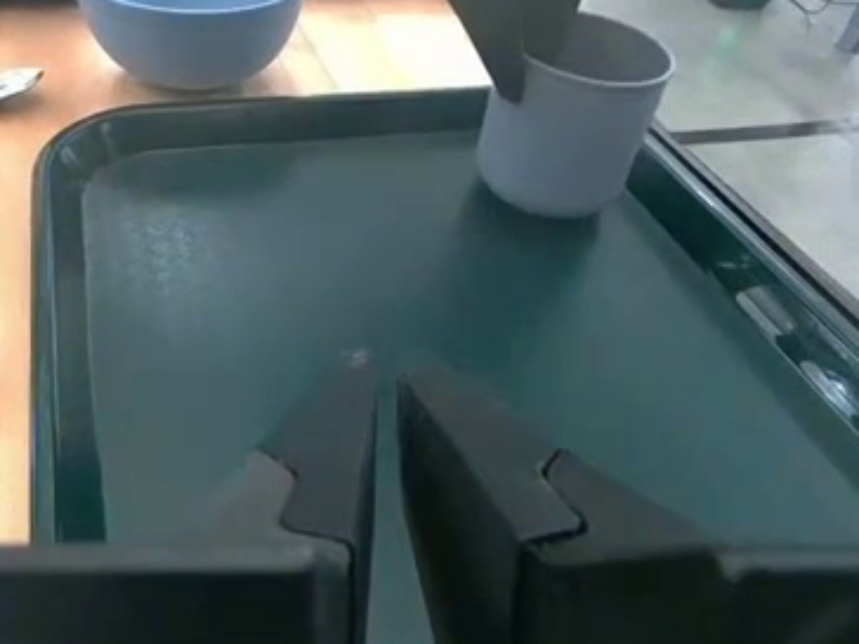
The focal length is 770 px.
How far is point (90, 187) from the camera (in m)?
0.41
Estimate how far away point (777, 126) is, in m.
2.37
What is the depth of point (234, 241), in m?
0.38
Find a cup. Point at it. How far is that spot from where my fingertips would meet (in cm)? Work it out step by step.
Where the fingertips would meet: at (393, 398), depth ~ 10.9 cm
Cup: at (572, 123), depth ~ 38.8 cm
Forward = object depth - fingertip depth = 38.8 - 10.9 = 27.9 cm
Right of the fingertips ~ 11.8 cm
Down from the fingertips ~ -9.1 cm
Straight-line distance = sqrt(forward**2 + right**2 + down**2) = sqrt(27.9**2 + 11.8**2 + (-9.1)**2) = 31.6 cm
